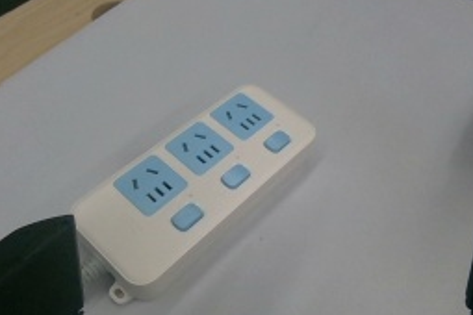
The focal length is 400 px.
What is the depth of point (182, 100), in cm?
32.5
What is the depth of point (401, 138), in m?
0.324
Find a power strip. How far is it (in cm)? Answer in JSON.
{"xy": [151, 215], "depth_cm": 23.7}
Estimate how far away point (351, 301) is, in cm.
25.1
